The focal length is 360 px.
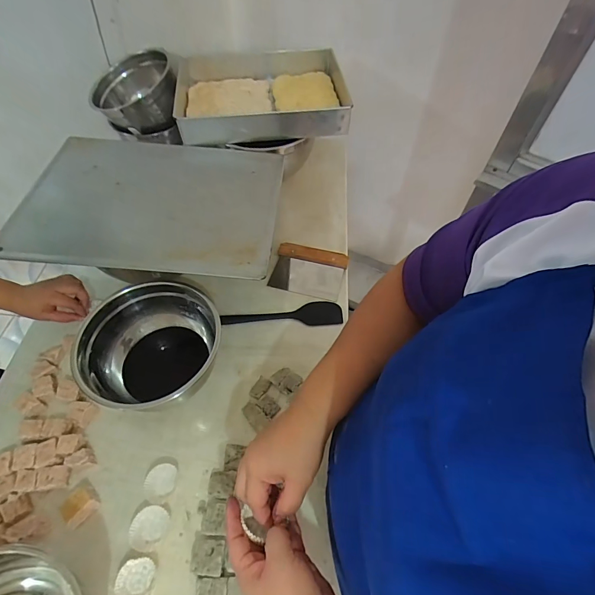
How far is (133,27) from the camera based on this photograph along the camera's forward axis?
83.9 cm

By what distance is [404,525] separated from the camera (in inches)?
8.67

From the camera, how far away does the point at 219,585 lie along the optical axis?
449 mm

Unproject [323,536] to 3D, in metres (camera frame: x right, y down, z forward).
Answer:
(0.035, 0.327, 0.490)

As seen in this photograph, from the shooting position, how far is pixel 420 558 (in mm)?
206

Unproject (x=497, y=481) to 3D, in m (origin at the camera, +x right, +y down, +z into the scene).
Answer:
(0.102, 0.094, 0.184)

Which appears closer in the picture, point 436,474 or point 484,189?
point 436,474

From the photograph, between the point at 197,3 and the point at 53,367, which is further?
the point at 197,3

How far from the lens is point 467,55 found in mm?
885

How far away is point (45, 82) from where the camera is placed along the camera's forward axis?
3.310 ft

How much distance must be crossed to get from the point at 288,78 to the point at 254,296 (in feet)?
1.872

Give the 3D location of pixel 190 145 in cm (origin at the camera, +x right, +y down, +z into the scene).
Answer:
(-22.2, -31.6, 74.7)

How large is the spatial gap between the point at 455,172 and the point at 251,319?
0.916 m

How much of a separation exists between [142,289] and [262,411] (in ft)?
0.918

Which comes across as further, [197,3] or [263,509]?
[197,3]

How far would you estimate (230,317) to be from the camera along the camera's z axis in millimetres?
683

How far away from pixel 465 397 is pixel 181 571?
1.551ft

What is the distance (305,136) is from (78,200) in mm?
469

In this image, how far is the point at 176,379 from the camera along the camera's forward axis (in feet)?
2.222

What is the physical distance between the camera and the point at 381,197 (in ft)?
4.135

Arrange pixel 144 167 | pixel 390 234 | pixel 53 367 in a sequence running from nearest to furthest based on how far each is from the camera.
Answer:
pixel 53 367 → pixel 144 167 → pixel 390 234

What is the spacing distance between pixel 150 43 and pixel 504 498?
1.094m

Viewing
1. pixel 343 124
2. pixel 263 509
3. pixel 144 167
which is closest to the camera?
pixel 263 509
